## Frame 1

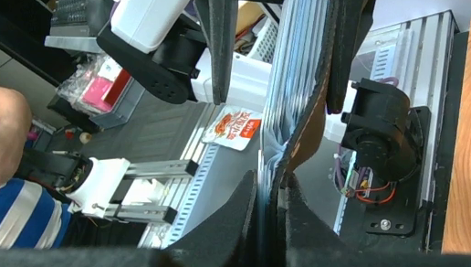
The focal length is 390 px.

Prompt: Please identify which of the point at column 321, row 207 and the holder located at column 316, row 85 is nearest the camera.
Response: the holder located at column 316, row 85

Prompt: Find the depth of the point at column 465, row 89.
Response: 0.523 metres

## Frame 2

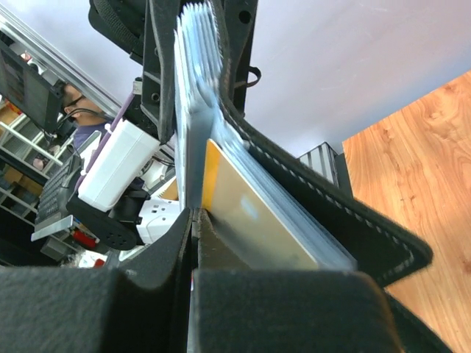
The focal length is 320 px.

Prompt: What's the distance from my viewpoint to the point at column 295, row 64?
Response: 0.631 metres

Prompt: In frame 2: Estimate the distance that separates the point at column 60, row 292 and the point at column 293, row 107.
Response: 0.695 metres

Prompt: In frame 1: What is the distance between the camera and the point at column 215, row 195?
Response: 0.767 metres

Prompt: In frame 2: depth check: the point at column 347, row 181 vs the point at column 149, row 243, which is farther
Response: the point at column 347, row 181

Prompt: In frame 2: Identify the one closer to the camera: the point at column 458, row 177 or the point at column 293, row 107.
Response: the point at column 458, row 177

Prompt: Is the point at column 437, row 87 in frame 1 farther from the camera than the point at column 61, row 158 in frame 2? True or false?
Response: false

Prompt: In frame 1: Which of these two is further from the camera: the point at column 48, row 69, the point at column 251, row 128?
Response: the point at column 48, row 69

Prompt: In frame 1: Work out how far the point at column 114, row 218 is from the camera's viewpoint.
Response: 0.944 metres

